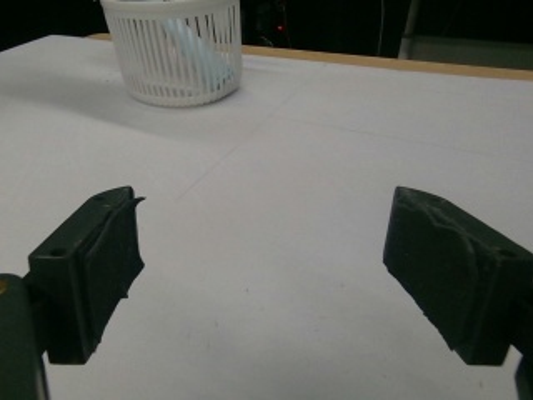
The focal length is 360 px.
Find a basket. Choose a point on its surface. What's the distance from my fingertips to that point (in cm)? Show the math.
Where the fingertips would meet: at (261, 227), depth ≈ 11.2 cm
Basket: at (174, 52), depth ≈ 30.7 cm
Forward = object depth − fingertip depth = 30.7 − 11.2 = 19.5 cm
Right of the fingertips ≈ -5.8 cm
Down from the fingertips ≈ -13.5 cm
Straight-line distance = √(forward² + right² + down²) = √(19.5² + (-5.8)² + (-13.5)²) = 24.4 cm
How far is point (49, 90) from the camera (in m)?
0.415
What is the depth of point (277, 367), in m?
0.144
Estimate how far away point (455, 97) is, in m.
0.316
